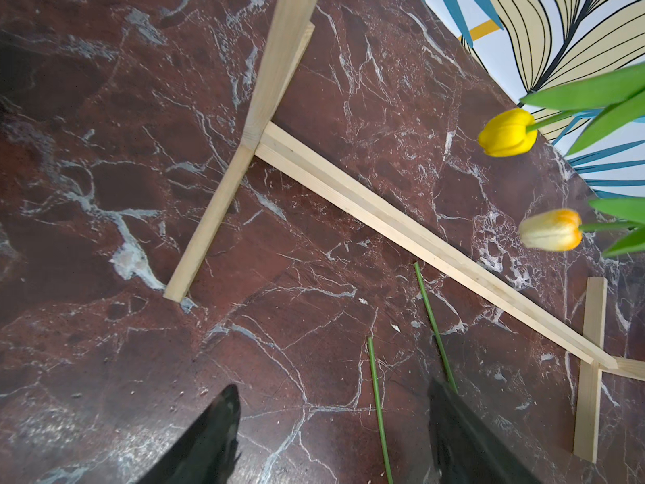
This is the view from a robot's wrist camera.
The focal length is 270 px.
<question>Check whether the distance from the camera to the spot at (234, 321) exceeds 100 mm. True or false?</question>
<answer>True.</answer>
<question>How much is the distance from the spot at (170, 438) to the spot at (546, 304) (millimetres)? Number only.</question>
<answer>509</answer>
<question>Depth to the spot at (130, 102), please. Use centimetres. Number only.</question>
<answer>22.2</answer>
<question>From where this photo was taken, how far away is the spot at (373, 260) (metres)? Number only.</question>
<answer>0.294</answer>
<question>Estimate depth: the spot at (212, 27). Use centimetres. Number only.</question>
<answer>25.5</answer>
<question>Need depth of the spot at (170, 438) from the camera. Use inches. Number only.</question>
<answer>8.1</answer>
